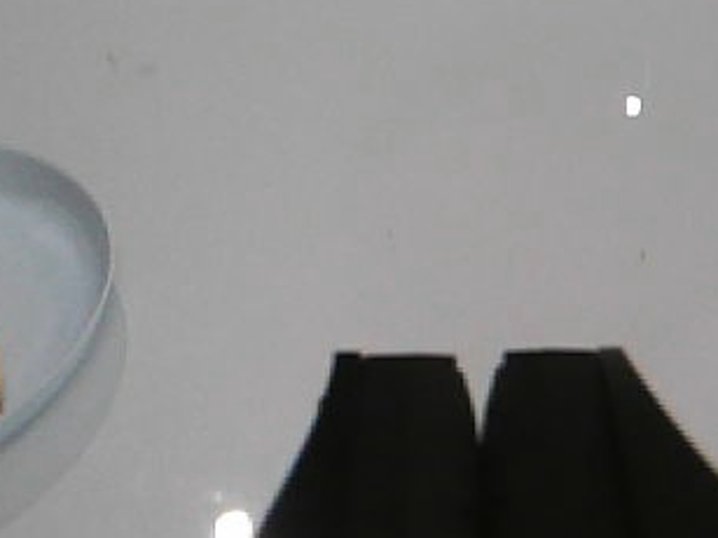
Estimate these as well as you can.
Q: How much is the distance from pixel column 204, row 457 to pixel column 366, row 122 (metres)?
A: 0.202 m
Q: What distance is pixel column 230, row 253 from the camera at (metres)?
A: 0.511 m
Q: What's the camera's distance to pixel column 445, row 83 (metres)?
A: 0.594 m
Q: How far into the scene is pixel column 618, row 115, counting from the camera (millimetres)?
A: 570 mm
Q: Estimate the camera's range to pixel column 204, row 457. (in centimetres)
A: 43.8 cm
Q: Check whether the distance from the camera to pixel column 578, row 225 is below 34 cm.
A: no
